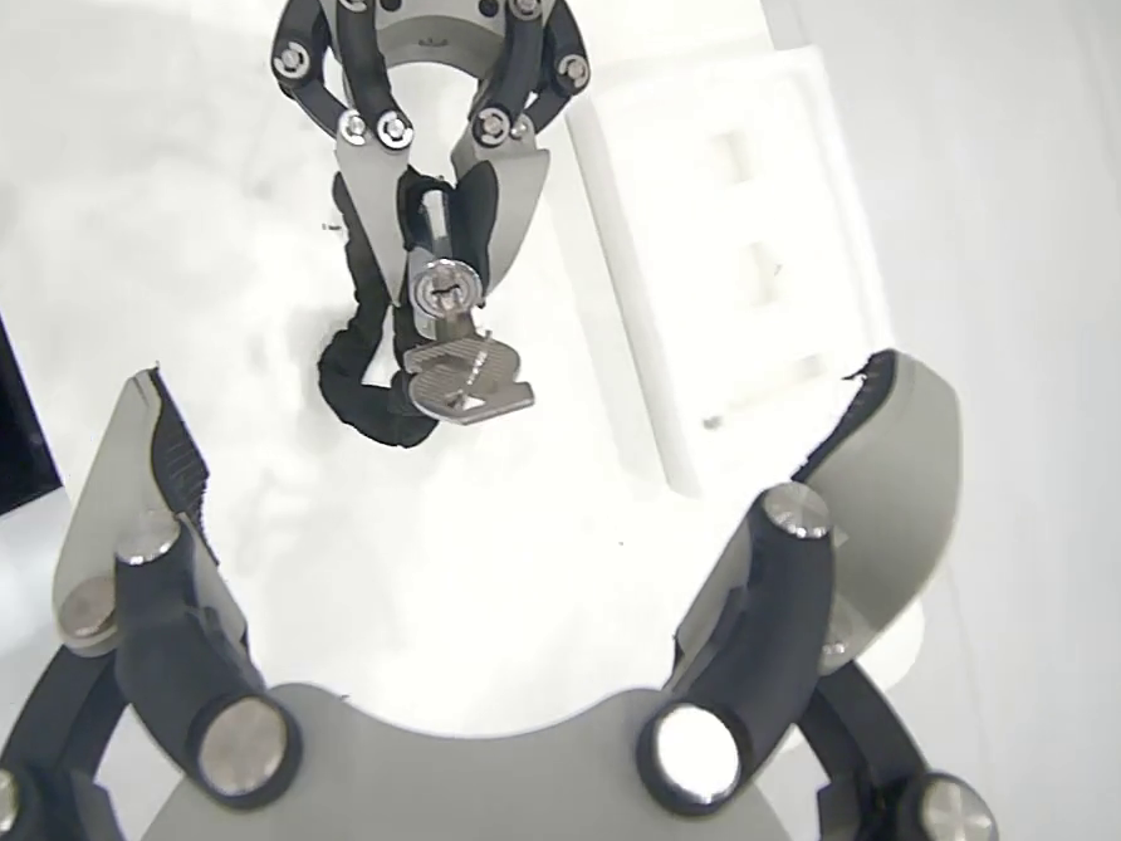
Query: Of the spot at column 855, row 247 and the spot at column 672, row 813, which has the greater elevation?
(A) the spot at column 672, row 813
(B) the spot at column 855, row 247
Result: (A) the spot at column 672, row 813
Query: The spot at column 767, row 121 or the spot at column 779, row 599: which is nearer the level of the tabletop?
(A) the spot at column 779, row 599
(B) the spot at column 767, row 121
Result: (B) the spot at column 767, row 121
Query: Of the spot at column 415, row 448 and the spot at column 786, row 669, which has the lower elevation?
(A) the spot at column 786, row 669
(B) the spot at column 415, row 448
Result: (B) the spot at column 415, row 448
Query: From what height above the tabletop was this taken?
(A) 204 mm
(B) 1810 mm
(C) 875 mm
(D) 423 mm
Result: (D) 423 mm
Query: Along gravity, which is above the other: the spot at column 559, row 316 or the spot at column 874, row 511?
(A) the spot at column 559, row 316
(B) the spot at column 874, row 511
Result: (B) the spot at column 874, row 511
